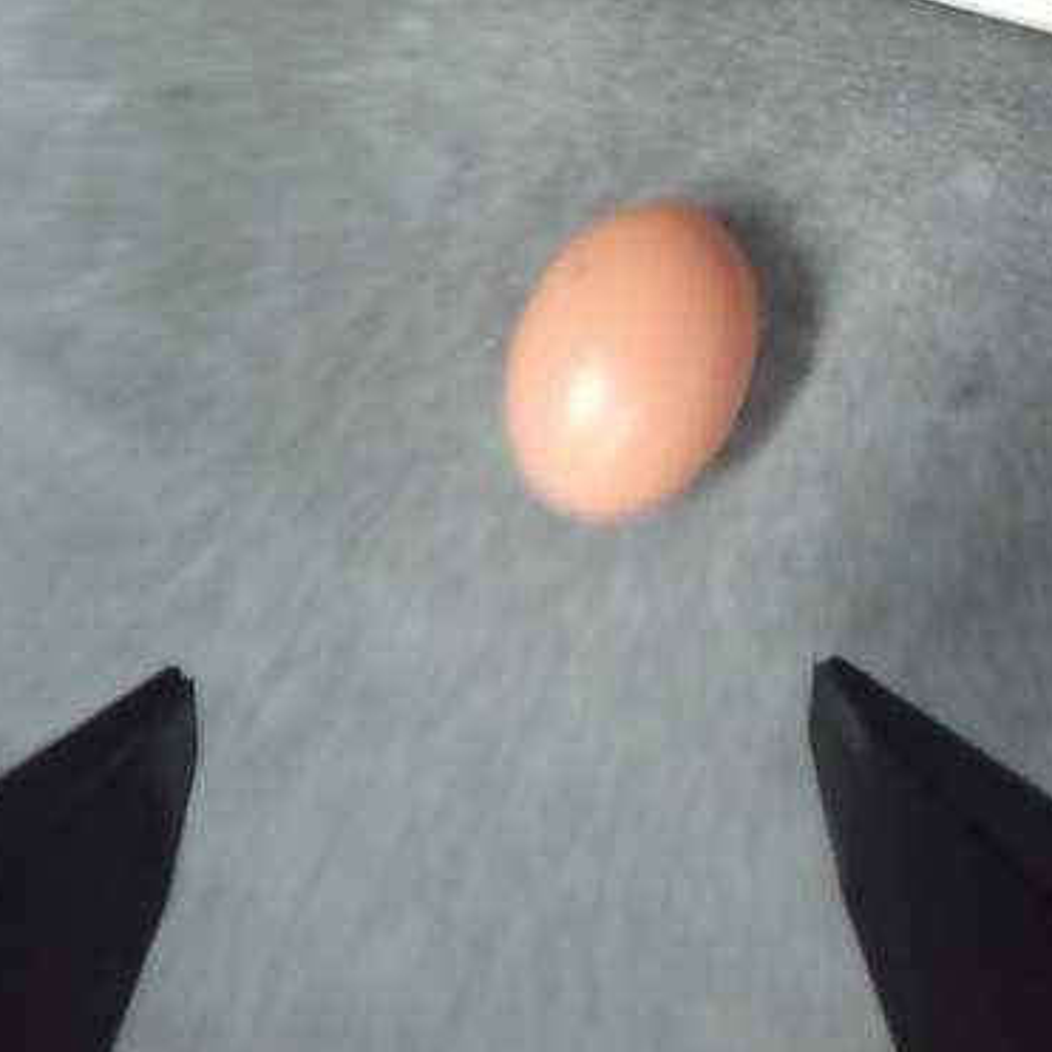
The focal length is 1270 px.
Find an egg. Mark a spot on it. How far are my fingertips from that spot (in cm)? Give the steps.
Where the fingertips would meet: at (511, 705), depth: about 12.3 cm
Egg: at (633, 347), depth: about 21.9 cm
Ahead = object depth - fingertip depth = 21.9 - 12.3 = 9.6 cm
Right of the fingertips: about 2.2 cm
Down from the fingertips: about -3.8 cm
Total distance = sqrt(ahead^2 + right^2 + down^2) = sqrt(9.6^2 + 2.2^2 + (-3.8)^2) = 10.6 cm
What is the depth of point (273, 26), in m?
0.303
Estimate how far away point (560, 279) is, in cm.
23.2
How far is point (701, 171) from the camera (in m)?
0.263
